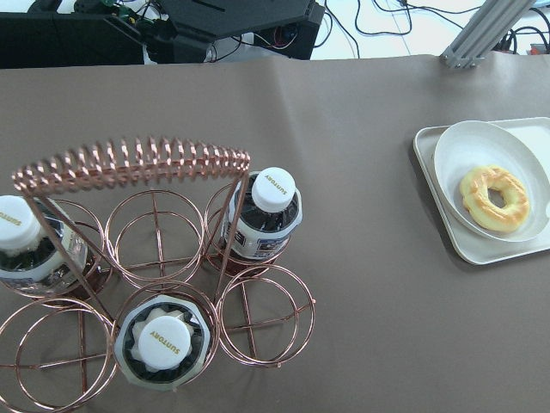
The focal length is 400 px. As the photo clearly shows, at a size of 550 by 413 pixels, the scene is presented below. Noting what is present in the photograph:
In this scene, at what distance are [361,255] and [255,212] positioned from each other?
0.25m

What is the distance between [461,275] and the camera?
0.55 m

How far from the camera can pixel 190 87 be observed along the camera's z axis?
0.57 metres

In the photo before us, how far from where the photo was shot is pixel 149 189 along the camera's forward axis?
501 millimetres

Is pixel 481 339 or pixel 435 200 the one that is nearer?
pixel 481 339

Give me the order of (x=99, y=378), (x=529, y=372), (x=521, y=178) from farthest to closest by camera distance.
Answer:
(x=521, y=178)
(x=529, y=372)
(x=99, y=378)

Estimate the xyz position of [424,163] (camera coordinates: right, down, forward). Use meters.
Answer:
(0.225, -0.068, 0.603)

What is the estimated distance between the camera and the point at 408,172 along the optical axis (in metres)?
0.60

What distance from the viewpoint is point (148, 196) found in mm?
497

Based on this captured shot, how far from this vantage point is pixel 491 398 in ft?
1.60

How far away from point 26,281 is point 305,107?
1.442ft

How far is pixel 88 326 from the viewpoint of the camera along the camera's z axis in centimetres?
42.5

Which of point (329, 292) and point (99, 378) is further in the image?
point (329, 292)

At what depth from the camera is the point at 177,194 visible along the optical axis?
50.2cm

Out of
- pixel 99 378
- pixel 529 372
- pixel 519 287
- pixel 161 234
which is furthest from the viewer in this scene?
pixel 519 287

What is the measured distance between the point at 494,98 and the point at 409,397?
1.730 ft

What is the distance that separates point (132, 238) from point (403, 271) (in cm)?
34.7

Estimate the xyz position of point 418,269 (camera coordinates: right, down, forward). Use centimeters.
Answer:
(19.3, 8.2, 53.7)

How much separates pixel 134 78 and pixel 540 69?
739 mm

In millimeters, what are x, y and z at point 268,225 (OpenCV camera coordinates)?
(-5, 14, 322)

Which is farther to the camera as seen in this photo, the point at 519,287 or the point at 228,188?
the point at 519,287

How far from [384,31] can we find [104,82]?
0.61 meters

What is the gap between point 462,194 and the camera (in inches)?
22.74
